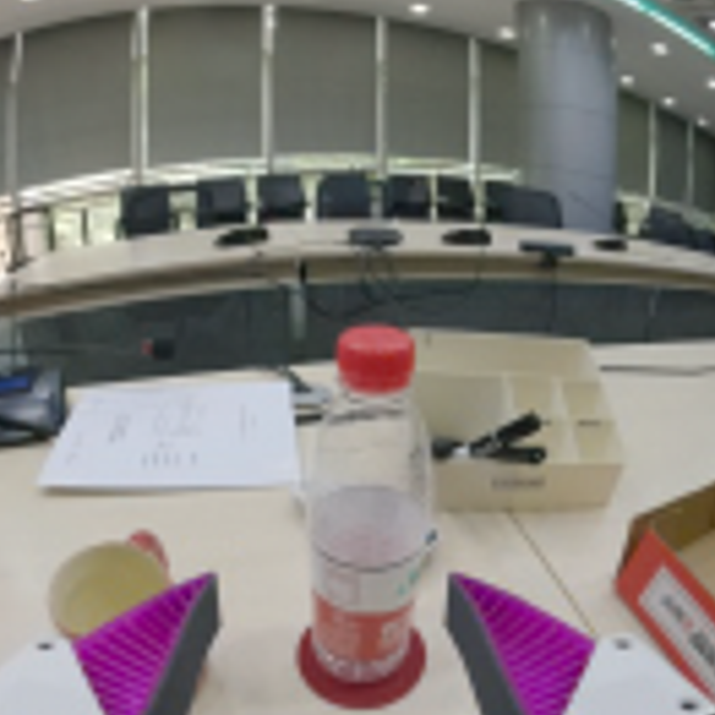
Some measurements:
Q1. What's the depth to pixel 40,237? (in metres)
A1. 3.96

Q2. Point to the red coaster, then give the depth in metres. If something is missing from the image, reply can't see it.
A2. 362,695, 0.25 m

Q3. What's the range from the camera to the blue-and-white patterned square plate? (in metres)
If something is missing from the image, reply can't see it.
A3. can't see it

